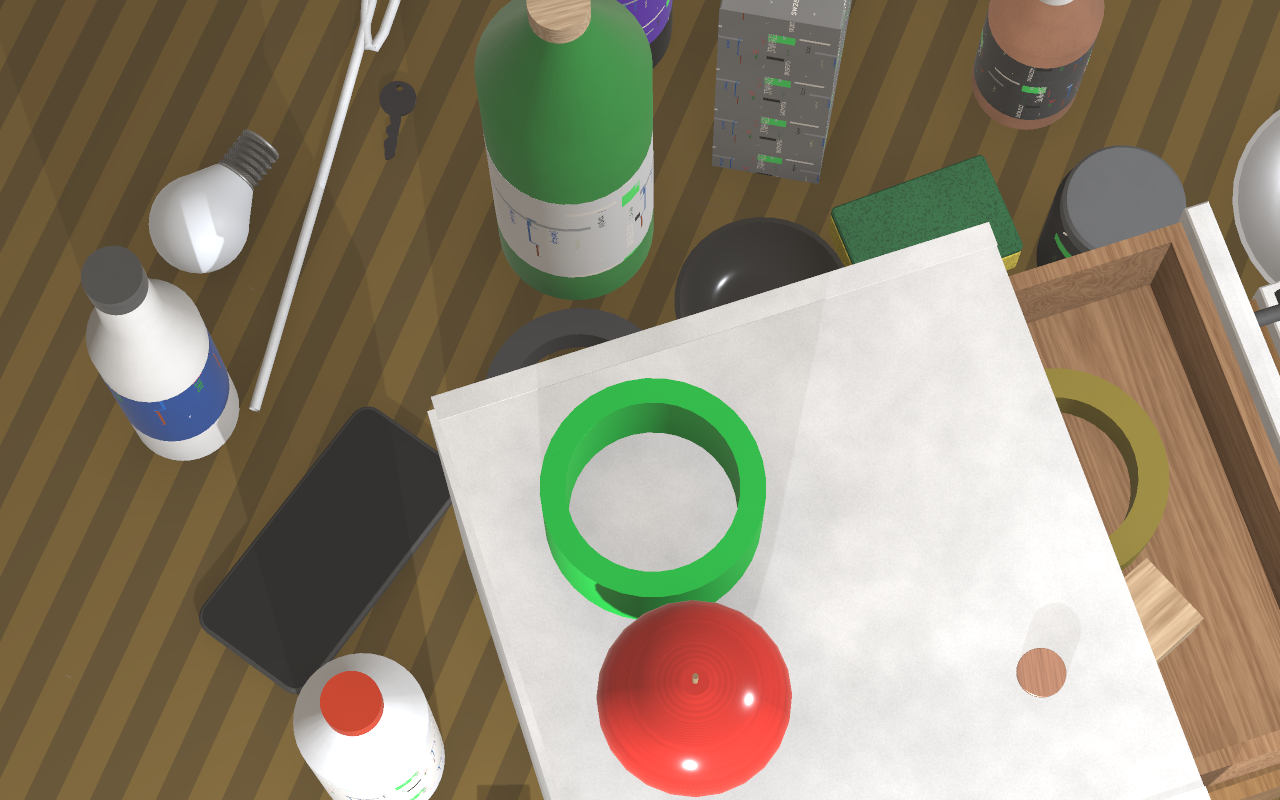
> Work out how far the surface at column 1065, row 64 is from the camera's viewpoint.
1.60 metres.
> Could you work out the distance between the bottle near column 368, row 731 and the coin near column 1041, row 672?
0.34 metres.
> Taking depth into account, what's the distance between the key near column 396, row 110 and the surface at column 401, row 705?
0.39 metres.
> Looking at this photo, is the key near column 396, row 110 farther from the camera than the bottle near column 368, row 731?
Yes.
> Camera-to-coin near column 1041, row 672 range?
1.29 metres.
